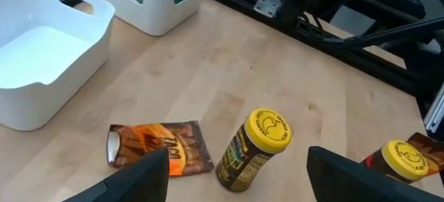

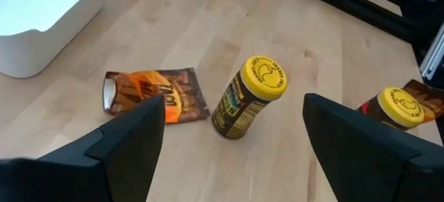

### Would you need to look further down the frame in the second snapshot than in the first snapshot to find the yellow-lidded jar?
No.

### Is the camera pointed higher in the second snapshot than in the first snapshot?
No.

